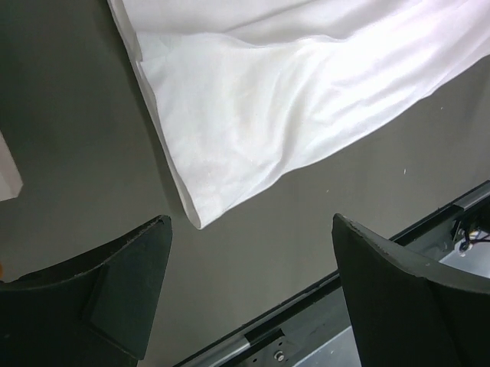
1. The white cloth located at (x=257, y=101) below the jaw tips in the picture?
no
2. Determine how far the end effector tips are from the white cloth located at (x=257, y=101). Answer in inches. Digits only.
4.2
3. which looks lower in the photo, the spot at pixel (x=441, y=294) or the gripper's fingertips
the spot at pixel (x=441, y=294)
